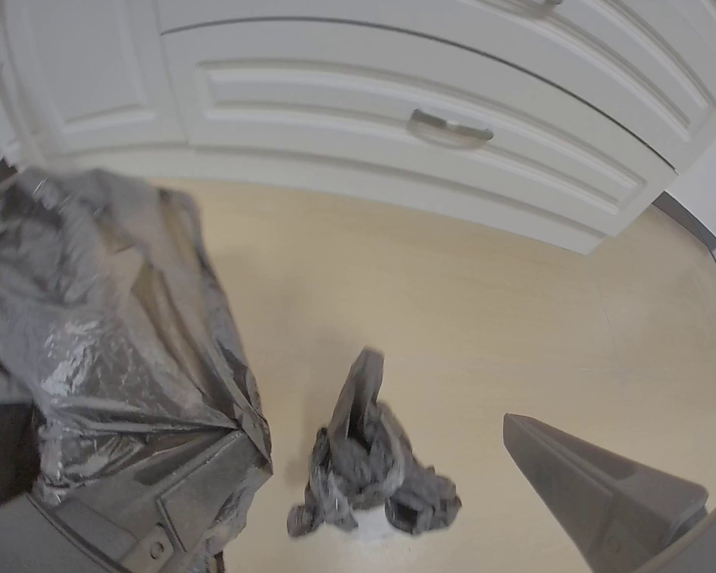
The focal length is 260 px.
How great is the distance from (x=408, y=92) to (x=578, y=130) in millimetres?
233

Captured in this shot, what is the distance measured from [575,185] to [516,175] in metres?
0.107

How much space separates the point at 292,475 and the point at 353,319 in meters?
0.191

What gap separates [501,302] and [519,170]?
201 millimetres

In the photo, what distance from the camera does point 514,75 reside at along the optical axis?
21.5 centimetres

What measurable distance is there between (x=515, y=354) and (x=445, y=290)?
0.447 ft

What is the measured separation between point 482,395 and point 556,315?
0.211 m

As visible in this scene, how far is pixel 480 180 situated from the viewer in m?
0.353

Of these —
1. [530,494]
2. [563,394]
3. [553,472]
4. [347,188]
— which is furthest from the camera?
[347,188]

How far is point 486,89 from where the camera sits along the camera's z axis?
24.0 cm

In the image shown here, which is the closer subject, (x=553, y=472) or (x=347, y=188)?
(x=553, y=472)

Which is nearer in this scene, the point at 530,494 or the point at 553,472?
the point at 553,472

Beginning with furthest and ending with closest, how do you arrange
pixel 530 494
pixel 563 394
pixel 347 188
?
pixel 347 188 → pixel 563 394 → pixel 530 494

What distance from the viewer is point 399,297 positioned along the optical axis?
34.7cm

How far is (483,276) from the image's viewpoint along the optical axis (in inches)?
14.98

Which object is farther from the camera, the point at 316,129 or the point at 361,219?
the point at 361,219

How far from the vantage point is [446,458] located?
0.801 feet

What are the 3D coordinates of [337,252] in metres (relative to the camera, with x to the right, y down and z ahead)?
(-0.029, -0.048, 0.375)

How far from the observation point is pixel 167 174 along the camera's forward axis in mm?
425

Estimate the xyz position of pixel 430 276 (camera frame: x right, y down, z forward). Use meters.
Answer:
(0.105, -0.014, 0.370)

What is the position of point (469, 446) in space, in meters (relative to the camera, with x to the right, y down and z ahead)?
(0.126, 0.184, 0.251)

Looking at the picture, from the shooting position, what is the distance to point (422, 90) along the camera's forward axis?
10.24 inches

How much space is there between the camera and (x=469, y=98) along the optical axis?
10.05 inches
